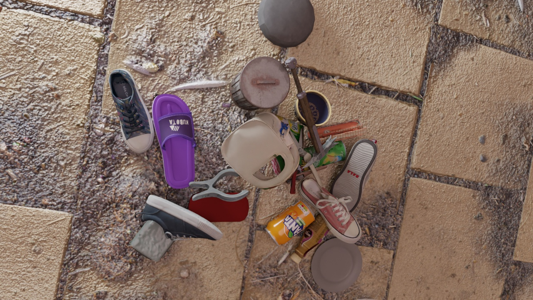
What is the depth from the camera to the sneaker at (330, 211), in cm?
113.7
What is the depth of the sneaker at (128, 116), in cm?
102.5
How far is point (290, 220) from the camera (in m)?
1.112
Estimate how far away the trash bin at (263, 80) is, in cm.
103.8
